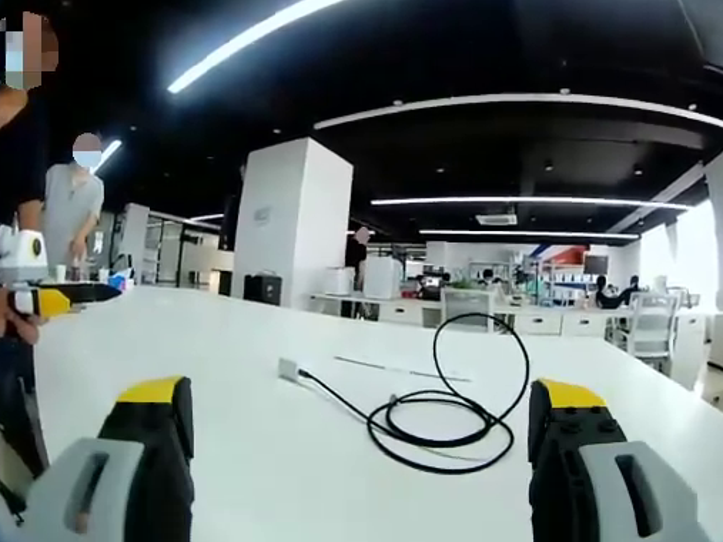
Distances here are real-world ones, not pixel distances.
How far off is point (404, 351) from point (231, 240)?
11.955 ft

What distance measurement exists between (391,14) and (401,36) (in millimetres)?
268

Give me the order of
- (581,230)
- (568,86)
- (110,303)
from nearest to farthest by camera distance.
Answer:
(110,303)
(568,86)
(581,230)

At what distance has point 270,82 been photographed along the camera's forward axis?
2.587 m

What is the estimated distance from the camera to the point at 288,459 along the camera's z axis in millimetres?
246

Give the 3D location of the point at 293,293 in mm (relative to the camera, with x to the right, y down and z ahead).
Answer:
(-769, 253, 3324)

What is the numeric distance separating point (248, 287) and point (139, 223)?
169.44 inches

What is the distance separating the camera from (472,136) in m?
3.480

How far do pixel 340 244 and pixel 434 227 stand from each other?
243.3cm

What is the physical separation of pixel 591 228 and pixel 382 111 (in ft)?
17.941

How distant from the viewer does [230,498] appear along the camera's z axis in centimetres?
17.0

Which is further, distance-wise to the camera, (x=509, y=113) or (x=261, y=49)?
(x=509, y=113)

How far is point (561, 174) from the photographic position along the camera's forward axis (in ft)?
12.918

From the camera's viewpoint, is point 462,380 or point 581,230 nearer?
point 462,380

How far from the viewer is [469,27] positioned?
70.28 inches

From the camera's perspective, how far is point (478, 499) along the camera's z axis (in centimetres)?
18.5

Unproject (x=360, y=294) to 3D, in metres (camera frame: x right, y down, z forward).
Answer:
(-0.013, 0.238, 3.030)

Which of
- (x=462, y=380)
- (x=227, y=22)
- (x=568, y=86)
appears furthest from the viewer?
(x=568, y=86)

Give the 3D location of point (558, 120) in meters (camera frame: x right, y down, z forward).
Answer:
(2.411, -1.790, 2.736)

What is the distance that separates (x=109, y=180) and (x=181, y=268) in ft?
8.931

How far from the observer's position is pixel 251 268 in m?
3.576

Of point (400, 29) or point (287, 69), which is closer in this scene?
point (400, 29)

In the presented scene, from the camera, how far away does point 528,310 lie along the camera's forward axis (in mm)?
2405
